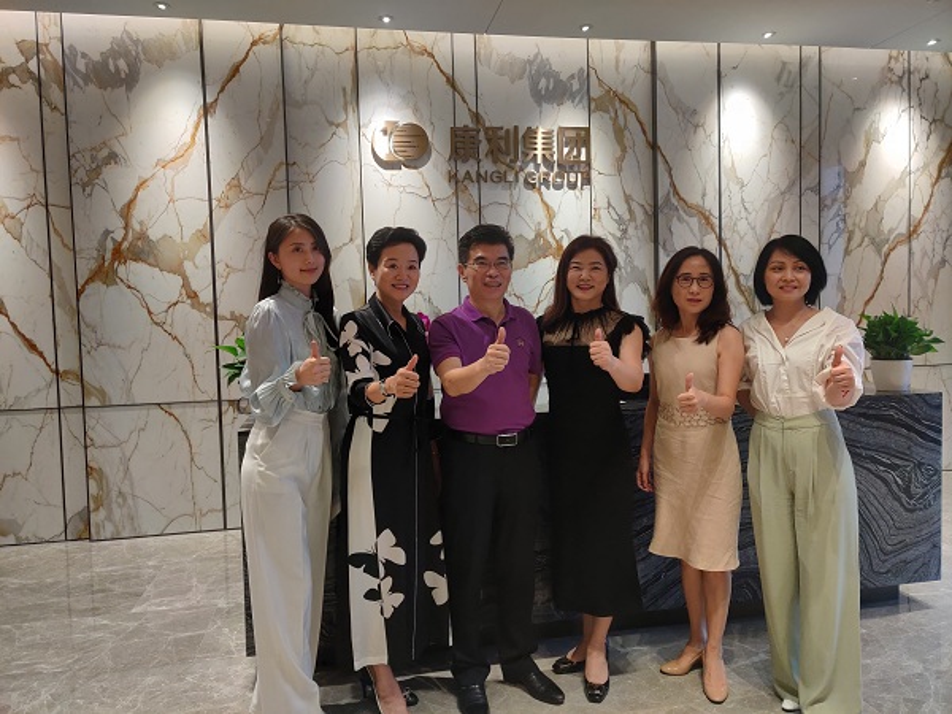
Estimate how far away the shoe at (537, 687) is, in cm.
277.4
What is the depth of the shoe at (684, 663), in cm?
285.5
